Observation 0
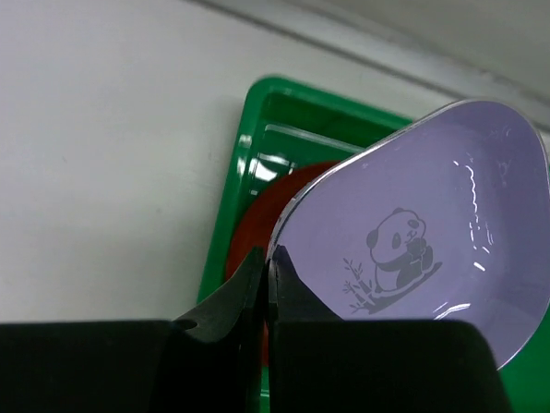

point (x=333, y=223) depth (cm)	15
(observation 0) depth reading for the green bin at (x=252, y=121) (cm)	23
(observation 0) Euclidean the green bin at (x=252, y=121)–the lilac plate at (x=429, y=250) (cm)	13
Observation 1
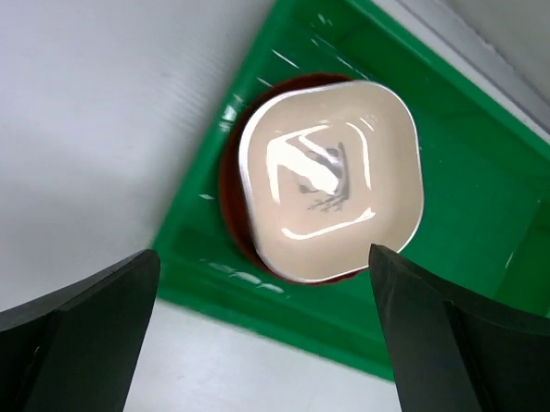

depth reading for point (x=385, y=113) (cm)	28
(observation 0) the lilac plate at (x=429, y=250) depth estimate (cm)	17
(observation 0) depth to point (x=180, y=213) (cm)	28
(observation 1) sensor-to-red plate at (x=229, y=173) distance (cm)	26
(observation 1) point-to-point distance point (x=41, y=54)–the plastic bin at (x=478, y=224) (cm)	40
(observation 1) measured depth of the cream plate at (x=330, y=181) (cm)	29
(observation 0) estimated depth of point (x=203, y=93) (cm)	28
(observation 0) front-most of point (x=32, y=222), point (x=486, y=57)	point (x=32, y=222)
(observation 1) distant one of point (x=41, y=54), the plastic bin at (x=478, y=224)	plastic bin at (x=478, y=224)
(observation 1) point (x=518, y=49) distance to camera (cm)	35
